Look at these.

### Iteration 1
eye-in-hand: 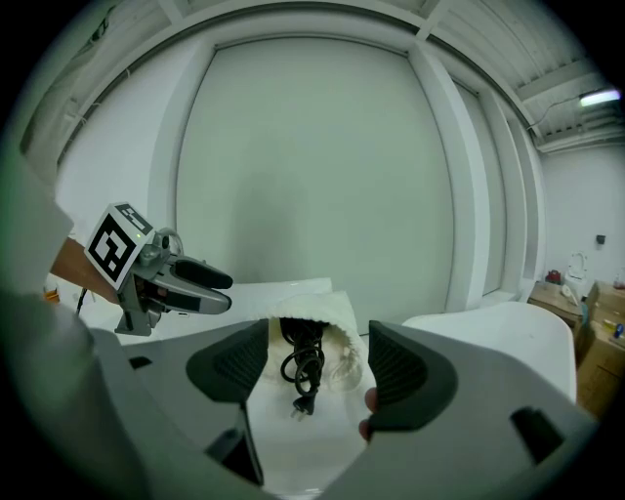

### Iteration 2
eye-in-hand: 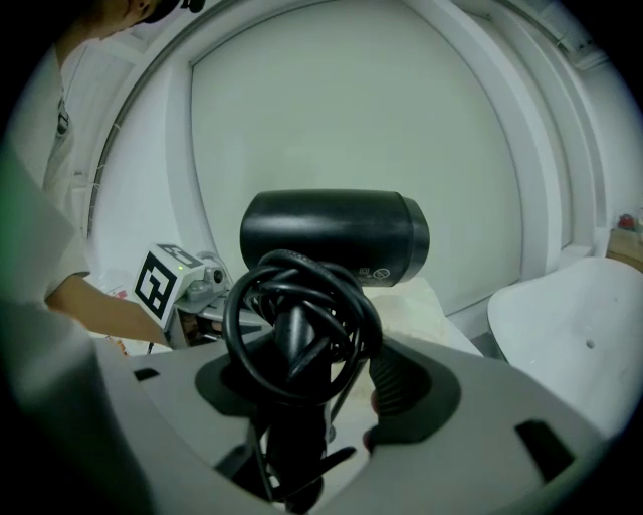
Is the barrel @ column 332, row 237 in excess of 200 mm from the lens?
no
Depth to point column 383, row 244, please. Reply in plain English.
Point column 383, row 244 has a depth from the camera of 107 mm.
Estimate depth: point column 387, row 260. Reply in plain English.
The estimated depth of point column 387, row 260 from the camera is 110 mm.
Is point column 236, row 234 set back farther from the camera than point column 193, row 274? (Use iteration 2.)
yes
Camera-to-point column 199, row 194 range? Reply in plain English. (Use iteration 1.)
Relative to the camera, point column 199, row 194 sits at a depth of 578 mm.
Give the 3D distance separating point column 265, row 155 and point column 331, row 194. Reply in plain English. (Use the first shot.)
distance from point column 265, row 155 to point column 331, row 194 is roughly 355 mm
